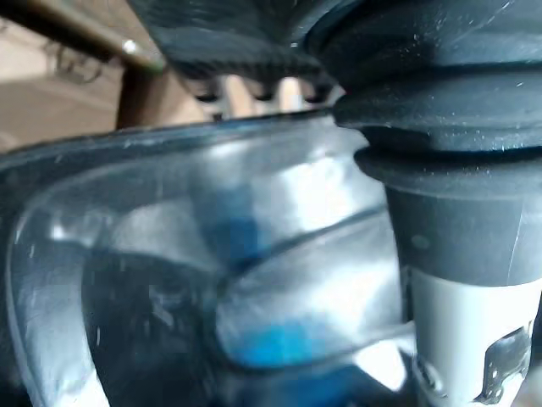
the spot at [43, 181] depth estimate = 12.5 centimetres
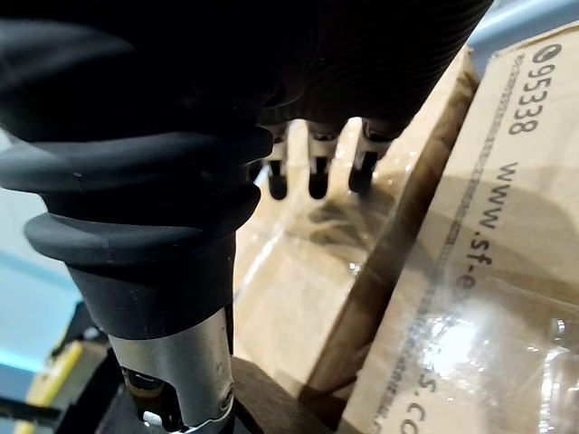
the cardboard near [470, 271] depth estimate = 12.9 centimetres
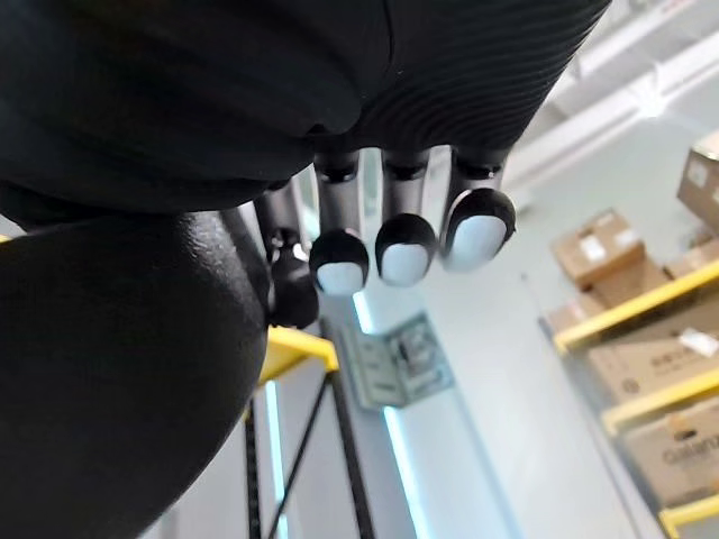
the spot at [126, 334] depth estimate = 7.5 centimetres
